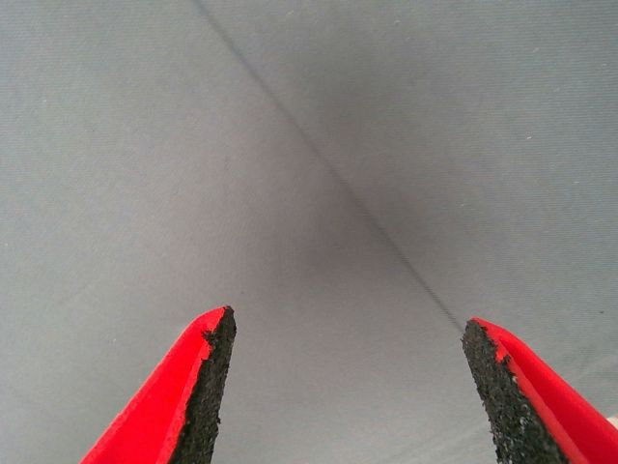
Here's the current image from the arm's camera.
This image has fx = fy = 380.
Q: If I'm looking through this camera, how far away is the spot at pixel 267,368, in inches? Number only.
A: 8.9
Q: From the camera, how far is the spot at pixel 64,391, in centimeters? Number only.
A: 23.2
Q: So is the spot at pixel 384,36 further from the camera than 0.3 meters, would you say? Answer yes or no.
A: no
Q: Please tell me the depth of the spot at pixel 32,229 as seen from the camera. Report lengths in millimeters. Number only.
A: 189
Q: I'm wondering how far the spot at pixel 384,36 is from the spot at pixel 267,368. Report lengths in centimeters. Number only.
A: 18.6
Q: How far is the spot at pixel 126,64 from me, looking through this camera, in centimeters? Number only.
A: 15.8
